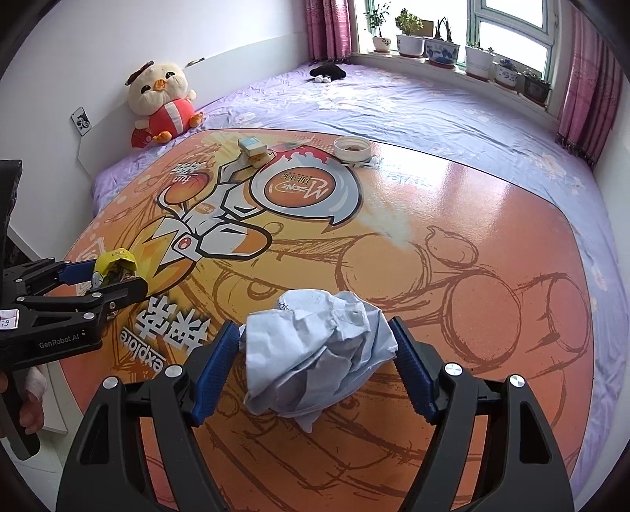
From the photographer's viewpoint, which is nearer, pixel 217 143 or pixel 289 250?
pixel 289 250

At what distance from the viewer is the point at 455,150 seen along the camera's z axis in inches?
26.60

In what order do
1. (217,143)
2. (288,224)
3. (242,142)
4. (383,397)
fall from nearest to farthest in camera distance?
(383,397)
(288,224)
(242,142)
(217,143)

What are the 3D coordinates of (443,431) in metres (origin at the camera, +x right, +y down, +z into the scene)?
(0.034, 0.045, 0.045)

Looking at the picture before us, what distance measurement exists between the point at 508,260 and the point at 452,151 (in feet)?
2.378

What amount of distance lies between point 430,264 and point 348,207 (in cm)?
7.6

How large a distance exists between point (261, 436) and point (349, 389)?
2.04 inches

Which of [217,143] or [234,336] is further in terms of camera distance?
[217,143]

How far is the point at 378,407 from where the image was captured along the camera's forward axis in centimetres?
9.9

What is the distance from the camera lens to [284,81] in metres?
1.280

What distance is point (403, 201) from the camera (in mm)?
182

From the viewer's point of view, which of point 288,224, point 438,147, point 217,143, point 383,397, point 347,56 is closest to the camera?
point 383,397

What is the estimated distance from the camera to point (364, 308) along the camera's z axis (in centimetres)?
10.3

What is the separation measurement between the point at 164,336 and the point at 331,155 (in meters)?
0.223

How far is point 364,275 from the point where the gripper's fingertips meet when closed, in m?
0.042

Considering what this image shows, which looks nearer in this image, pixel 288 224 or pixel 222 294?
pixel 222 294

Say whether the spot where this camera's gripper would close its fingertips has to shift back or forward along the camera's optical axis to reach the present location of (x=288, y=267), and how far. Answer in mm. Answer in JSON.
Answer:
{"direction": "forward", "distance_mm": 25}

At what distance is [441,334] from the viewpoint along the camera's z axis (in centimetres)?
11.6

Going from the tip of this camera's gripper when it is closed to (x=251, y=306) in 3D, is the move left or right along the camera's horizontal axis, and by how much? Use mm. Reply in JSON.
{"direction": "left", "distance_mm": 39}

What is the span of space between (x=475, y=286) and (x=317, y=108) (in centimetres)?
107.6

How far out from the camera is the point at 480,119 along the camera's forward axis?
2.709ft

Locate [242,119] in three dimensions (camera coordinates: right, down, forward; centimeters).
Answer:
(-32.4, -62.6, 92.1)

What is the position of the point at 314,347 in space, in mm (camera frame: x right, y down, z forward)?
(0, 34, 89)

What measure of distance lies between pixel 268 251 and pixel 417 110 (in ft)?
3.623

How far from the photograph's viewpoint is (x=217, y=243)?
0.175 metres

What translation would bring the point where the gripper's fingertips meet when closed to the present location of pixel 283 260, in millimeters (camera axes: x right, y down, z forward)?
(-22, -36, 29)

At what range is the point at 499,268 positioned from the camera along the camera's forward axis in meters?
0.135
